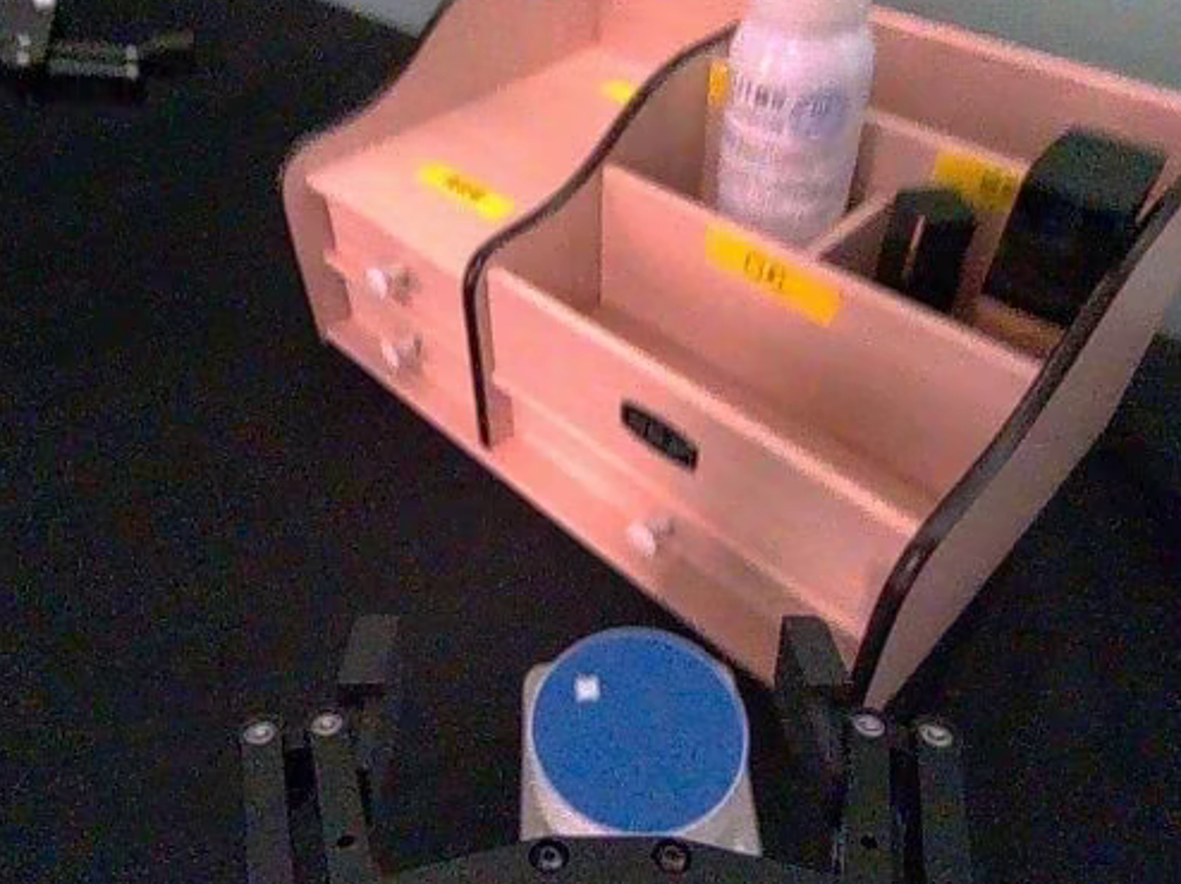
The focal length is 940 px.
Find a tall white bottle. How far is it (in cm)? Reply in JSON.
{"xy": [797, 72], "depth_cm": 27.5}
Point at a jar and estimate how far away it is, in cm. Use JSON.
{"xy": [639, 734], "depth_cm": 22.6}
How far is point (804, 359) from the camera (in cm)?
30.6
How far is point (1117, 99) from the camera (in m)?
0.303
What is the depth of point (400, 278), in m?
0.364
